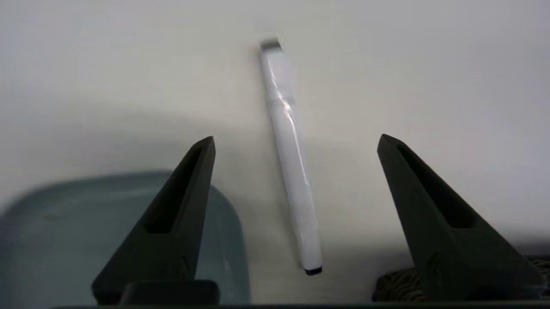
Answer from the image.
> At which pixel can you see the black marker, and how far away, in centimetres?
[288, 150], 17.9 centimeters
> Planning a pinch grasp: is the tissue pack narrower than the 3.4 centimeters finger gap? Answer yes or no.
Not in this picture
